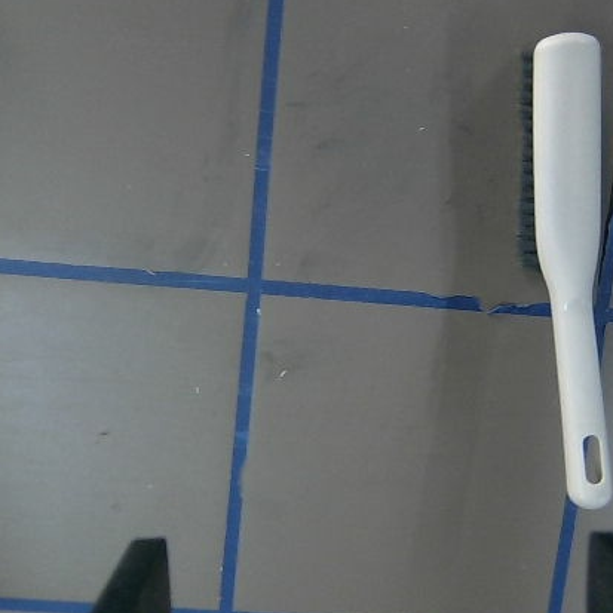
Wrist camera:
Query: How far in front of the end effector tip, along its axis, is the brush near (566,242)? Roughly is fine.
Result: 26 centimeters
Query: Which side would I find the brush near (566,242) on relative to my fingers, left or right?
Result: Right
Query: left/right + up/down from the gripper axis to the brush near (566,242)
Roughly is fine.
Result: Right 13 centimeters, then up 7 centimeters
